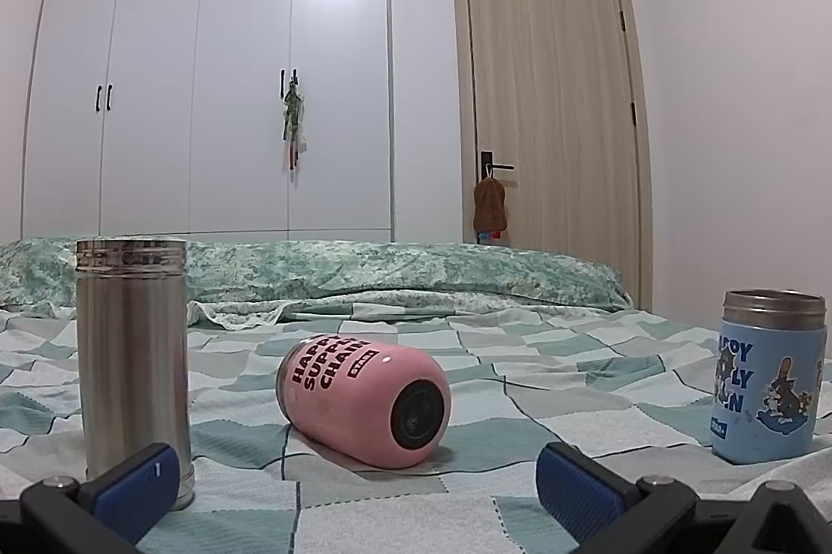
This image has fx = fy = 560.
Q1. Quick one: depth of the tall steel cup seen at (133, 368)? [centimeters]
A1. 25.9

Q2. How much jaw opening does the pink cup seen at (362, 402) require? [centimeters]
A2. 7.4

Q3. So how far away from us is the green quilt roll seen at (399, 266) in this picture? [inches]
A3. 45.2

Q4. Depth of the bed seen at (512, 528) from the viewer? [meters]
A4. 0.240

